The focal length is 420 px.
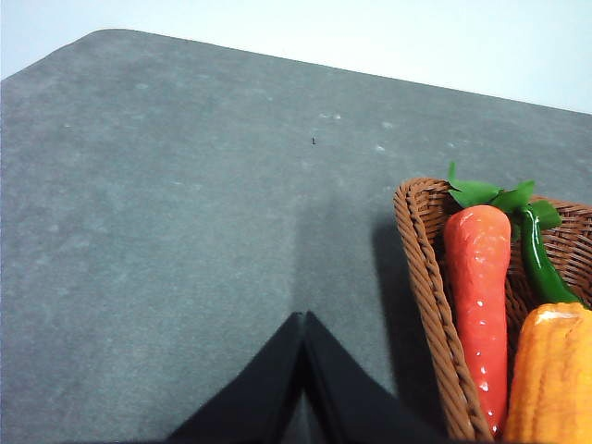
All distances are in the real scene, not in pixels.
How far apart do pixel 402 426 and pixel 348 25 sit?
69.6cm

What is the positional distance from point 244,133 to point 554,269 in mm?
323

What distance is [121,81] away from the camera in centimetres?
51.1

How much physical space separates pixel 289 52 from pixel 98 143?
1.338ft

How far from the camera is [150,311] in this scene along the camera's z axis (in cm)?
25.6

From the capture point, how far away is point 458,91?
72.3 centimetres

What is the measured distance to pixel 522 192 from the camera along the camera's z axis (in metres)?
0.300

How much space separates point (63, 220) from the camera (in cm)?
30.4

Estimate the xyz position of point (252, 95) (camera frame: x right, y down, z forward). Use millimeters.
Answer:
(-73, -165, 551)

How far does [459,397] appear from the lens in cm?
16.9

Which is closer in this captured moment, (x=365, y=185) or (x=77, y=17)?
(x=365, y=185)

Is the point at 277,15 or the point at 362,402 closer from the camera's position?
the point at 362,402

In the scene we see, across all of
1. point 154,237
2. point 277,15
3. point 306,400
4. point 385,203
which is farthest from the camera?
point 277,15

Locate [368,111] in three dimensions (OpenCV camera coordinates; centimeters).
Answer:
(8.4, -15.2, 57.9)

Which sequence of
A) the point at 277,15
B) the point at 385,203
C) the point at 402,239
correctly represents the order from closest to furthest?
the point at 402,239, the point at 385,203, the point at 277,15

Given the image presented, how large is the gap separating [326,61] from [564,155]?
388 millimetres

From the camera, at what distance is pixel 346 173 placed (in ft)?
1.415

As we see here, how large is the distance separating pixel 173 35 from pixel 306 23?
22.0cm

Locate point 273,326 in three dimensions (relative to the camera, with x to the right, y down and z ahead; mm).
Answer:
(-22, 65, 263)

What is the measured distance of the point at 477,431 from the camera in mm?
162

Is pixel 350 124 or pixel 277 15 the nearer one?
pixel 350 124

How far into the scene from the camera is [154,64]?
57.8 cm

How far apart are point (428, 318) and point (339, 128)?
1.167 ft
